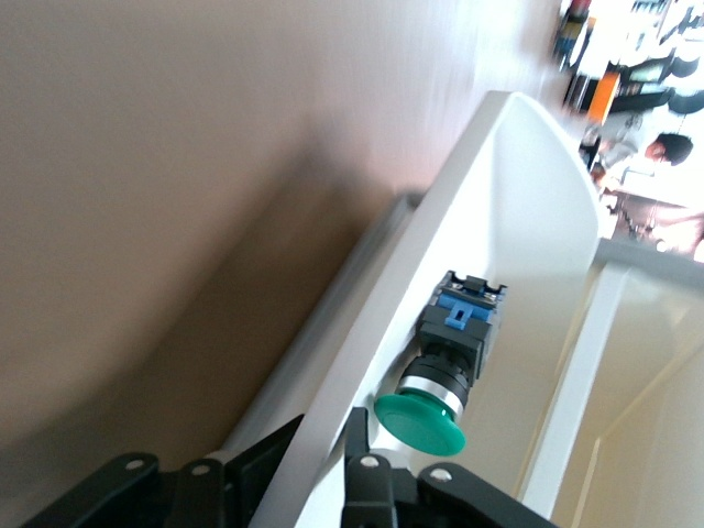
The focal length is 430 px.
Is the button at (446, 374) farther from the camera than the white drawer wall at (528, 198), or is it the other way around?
the white drawer wall
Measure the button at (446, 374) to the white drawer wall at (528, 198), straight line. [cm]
13.0 cm
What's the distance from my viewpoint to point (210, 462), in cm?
11.7 cm
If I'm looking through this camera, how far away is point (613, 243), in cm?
26.3 cm
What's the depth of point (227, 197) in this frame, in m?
0.175 m
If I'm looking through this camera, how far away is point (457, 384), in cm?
16.8 cm
